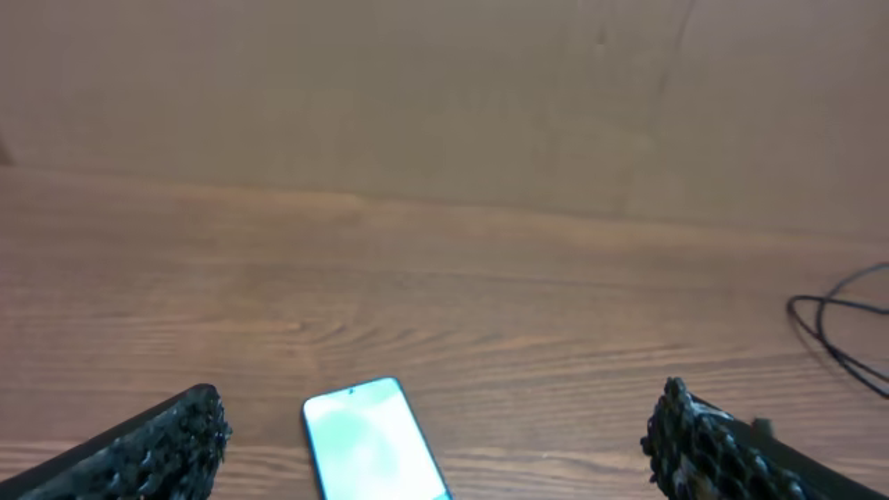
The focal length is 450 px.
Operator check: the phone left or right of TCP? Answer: Left
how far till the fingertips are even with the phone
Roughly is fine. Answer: 14 centimetres
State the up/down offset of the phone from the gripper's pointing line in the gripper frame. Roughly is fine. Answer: 19 centimetres down
